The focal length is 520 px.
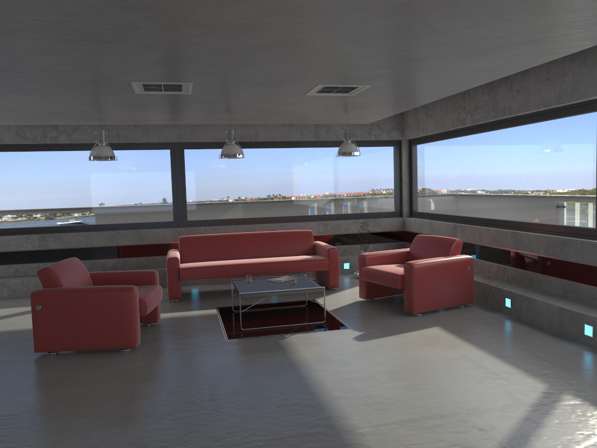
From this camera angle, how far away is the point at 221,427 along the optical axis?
355 cm

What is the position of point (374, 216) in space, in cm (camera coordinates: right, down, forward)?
(147, -14, 996)

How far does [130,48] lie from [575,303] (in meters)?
5.02

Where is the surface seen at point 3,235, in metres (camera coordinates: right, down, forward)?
(-4.86, 0.20, 8.51)

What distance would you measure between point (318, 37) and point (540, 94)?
12.4 feet

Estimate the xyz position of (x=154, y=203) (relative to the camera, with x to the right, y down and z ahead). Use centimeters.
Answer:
(-253, -36, 908)

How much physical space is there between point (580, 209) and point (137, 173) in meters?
6.80

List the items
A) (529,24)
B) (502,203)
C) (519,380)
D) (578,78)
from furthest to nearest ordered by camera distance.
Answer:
(502,203) > (578,78) > (519,380) > (529,24)

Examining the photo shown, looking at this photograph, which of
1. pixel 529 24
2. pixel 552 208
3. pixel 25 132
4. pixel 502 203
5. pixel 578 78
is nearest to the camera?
pixel 529 24

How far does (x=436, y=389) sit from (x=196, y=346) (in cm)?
253

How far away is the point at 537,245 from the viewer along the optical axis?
629cm

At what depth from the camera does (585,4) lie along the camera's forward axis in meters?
3.01

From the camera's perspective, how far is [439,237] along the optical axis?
708 cm

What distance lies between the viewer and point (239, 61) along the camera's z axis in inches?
162

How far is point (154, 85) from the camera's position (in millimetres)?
5073

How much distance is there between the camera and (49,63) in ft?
13.1

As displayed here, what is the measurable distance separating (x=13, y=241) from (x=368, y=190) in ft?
20.6

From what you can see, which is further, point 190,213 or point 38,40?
point 190,213

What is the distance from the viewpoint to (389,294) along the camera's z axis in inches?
289

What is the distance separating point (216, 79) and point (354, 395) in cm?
301

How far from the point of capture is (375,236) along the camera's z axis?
32.4ft

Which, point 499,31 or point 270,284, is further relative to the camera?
point 270,284

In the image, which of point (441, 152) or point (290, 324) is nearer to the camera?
point (290, 324)
